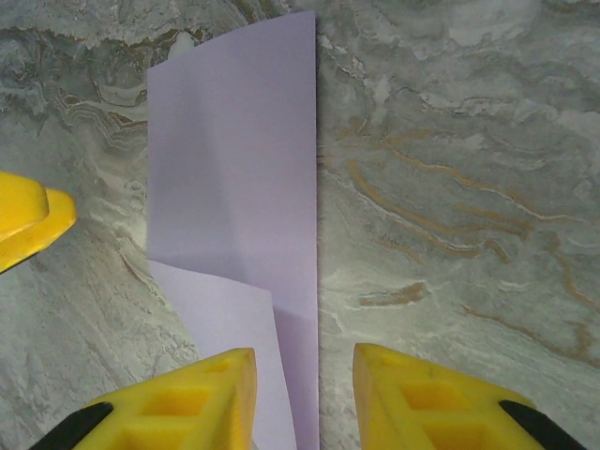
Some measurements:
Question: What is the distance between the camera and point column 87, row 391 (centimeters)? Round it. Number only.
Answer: 21

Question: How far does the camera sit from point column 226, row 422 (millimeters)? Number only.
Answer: 62

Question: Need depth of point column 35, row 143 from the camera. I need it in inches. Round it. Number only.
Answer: 10

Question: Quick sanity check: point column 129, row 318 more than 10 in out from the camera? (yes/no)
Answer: no

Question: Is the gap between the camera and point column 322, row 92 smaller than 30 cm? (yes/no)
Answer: yes

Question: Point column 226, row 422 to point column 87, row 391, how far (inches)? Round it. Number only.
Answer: 8

